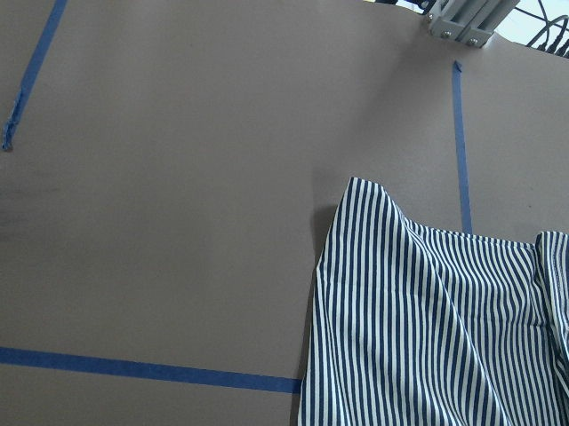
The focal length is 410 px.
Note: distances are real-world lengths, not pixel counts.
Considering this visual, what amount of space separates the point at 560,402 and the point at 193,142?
1.220ft

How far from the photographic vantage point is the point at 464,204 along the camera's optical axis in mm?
391

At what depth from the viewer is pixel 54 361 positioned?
27.3 centimetres

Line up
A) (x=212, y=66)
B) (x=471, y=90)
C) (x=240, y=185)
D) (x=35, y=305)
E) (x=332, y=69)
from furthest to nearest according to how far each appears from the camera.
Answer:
(x=471, y=90) → (x=332, y=69) → (x=212, y=66) → (x=240, y=185) → (x=35, y=305)

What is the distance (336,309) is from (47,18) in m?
0.356

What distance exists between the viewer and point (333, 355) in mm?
313

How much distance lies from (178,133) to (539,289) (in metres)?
0.345

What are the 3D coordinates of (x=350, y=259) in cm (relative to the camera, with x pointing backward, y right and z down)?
(-34.2, 5.4, 3.7)

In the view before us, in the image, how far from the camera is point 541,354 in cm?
34.7

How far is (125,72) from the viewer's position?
1.187ft

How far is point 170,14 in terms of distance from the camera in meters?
0.395

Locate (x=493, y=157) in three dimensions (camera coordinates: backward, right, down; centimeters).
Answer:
(-42.0, 21.2, -5.9)

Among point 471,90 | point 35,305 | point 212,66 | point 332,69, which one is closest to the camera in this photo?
point 35,305

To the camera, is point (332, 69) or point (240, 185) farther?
point (332, 69)

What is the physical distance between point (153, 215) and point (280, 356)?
0.477 ft

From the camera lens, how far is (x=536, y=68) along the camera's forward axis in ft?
1.578

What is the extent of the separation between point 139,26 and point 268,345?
308 mm

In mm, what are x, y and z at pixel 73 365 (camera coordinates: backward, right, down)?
(-275, -141, 100)

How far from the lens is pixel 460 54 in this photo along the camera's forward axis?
18.17 inches

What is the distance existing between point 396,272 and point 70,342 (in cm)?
25.0

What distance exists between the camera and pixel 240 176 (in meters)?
0.351

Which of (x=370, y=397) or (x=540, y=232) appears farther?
(x=540, y=232)

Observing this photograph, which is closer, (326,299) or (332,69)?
(326,299)
